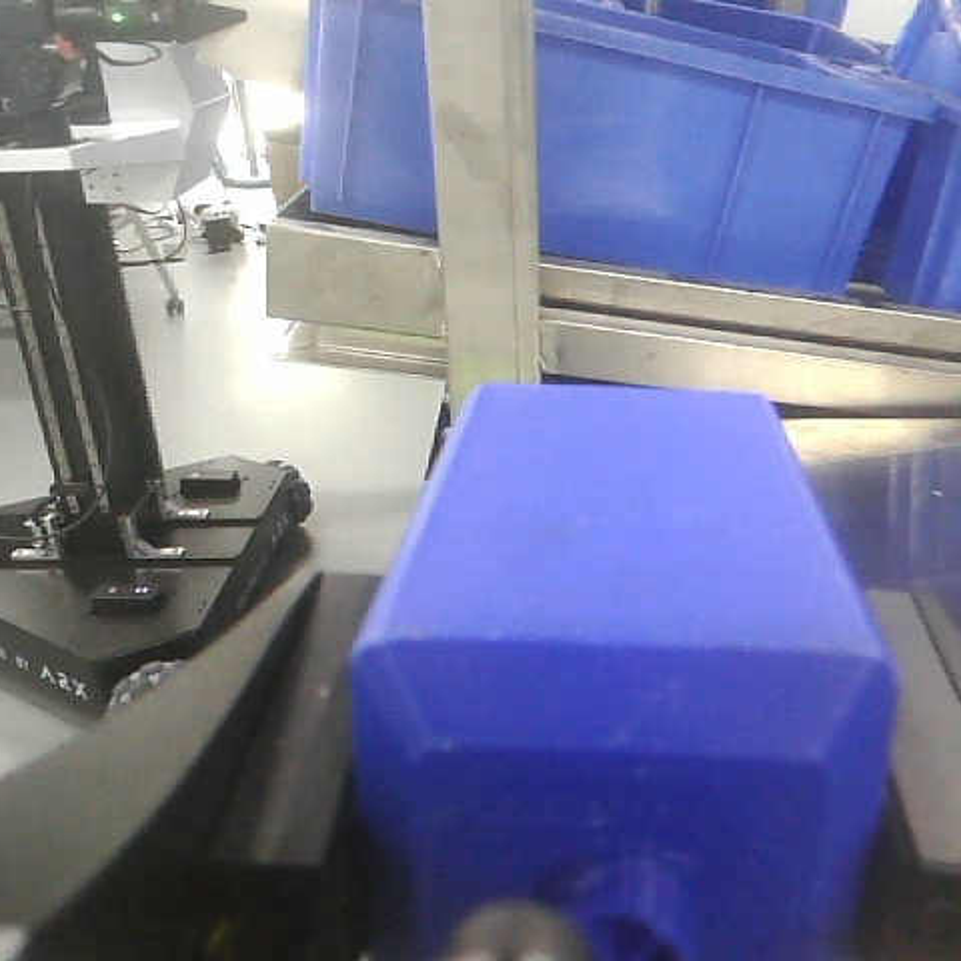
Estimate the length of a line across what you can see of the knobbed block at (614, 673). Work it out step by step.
Real size ≈ 3.9 cm
Endpoints: (352, 665), (893, 682)
Apparent size = √((893 − 352)² + (682 − 665)²) = 541 px
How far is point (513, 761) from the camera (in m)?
0.073
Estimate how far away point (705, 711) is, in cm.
7.1
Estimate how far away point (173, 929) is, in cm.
6.9
